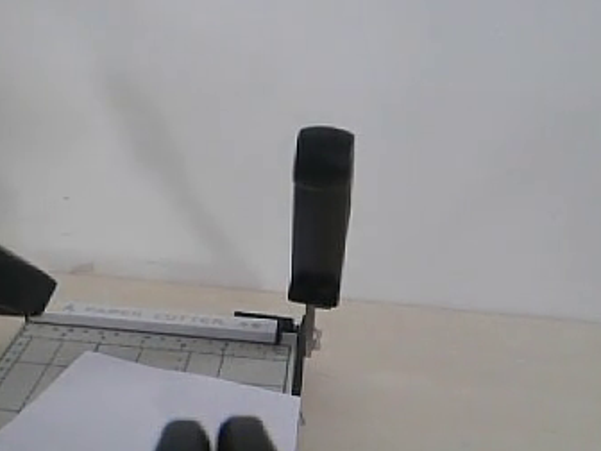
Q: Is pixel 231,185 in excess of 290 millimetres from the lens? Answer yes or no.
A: yes
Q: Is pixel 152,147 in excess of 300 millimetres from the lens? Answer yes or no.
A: yes
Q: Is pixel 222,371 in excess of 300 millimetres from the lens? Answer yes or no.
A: yes
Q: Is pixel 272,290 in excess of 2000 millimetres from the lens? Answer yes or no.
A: no
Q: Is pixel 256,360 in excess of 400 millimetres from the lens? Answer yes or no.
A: yes
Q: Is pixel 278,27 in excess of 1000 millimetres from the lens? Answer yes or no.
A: no
